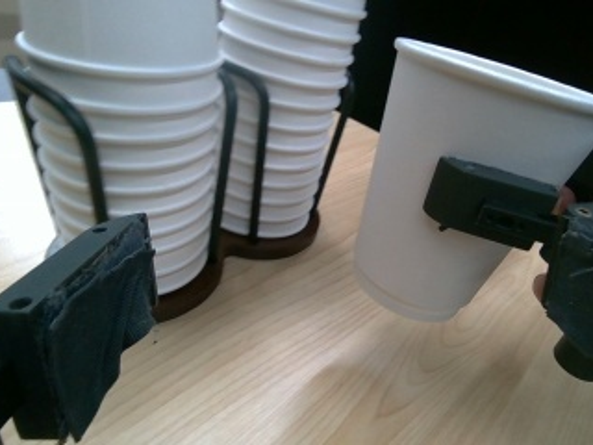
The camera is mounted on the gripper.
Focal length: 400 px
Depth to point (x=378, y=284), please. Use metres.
0.191
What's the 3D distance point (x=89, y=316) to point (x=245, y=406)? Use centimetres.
15.4
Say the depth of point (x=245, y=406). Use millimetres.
202
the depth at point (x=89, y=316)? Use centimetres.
6.9
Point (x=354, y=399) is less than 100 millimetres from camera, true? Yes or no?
No
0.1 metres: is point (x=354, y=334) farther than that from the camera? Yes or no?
Yes
